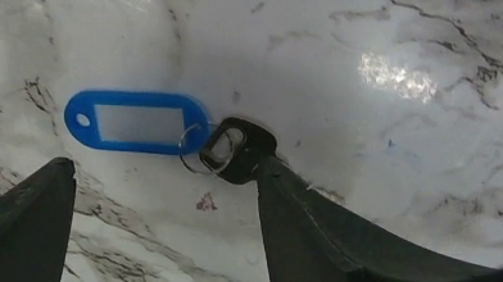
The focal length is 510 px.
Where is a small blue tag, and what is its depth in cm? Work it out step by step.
Location: (145, 122)
Edges: (64, 118), (209, 126)
Span in the image = sqrt((209 - 64)^2 + (126 - 118)^2) = 145 px
Actual span ≈ 5.0 cm
Distance = focal length * actual span / span in the image = 510 * 5.0 / 145 = 17.6 cm
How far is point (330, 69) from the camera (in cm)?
14.8
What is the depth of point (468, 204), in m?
0.16
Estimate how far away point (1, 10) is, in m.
0.16
